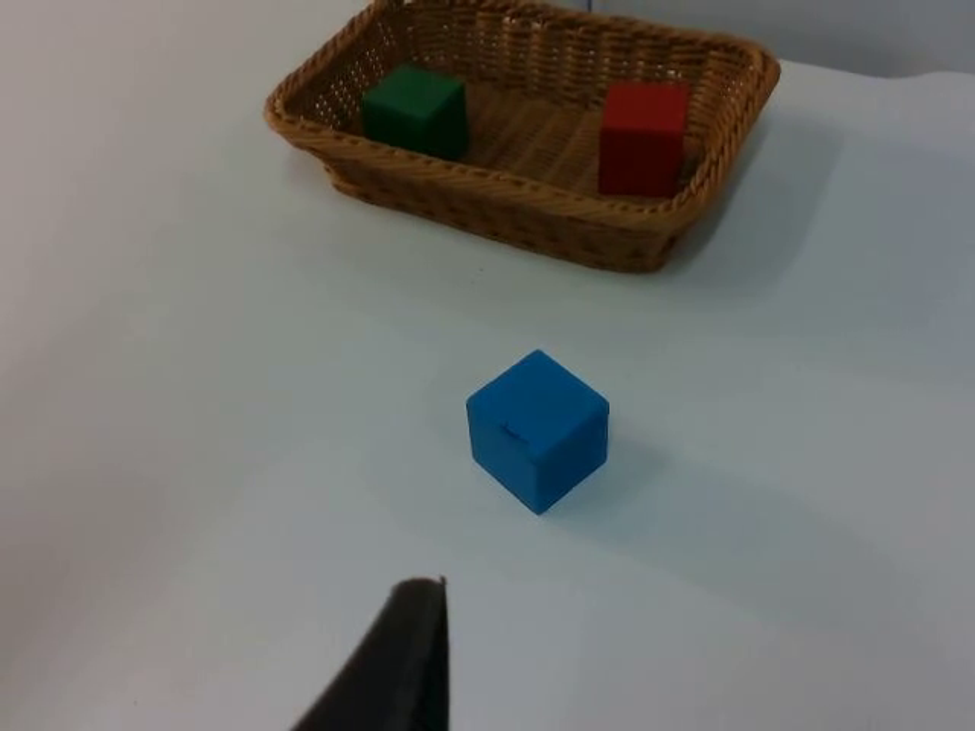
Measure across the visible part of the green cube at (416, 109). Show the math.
True size ≈ 6.9 cm
Opposite edges: (364, 95), (467, 124)
Size in the image = √((467 − 364)² + (124 − 95)²) = 107 px
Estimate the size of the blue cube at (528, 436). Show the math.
True size ≈ 6.7 cm
Opposite edges: (488, 470), (589, 387)
Size in the image = √((589 − 488)² + (470 − 387)²) = 131 px
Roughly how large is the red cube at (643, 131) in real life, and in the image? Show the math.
True size ≈ 6.8 cm
Opposite edges: (639, 195), (647, 82)
Size in the image = √((647 − 639)² + (195 − 82)²) = 113 px
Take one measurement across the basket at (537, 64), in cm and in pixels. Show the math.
True size ≈ 29.3 cm
Opposite edges: (280, 85), (731, 163)
Size in the image = √((731 − 280)² + (163 − 85)²) = 458 px
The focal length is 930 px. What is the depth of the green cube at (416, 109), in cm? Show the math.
Distance from the camera = focal length × true size ÷ size in the image = 930 × 6.9 ÷ 107 = 60.0 cm
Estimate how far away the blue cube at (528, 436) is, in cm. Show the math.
Distance from the camera = focal length × true size ÷ size in the image = 930 × 6.7 ÷ 131 = 47.6 cm
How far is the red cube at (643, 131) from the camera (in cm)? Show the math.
Distance from the camera = focal length × true size ÷ size in the image = 930 × 6.8 ÷ 113 = 56.0 cm
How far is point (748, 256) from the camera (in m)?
0.568
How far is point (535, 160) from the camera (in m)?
0.626
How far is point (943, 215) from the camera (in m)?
0.580
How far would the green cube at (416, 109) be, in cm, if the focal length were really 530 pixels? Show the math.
Distance from the camera = focal length × true size ÷ size in the image = 530 × 6.9 ÷ 107 = 34.2 cm
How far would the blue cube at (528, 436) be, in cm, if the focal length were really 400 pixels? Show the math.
Distance from the camera = focal length × true size ÷ size in the image = 400 × 6.7 ÷ 131 = 20.5 cm
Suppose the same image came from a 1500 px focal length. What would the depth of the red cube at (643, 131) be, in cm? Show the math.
Distance from the camera = focal length × true size ÷ size in the image = 1500 × 6.8 ÷ 113 = 90.3 cm
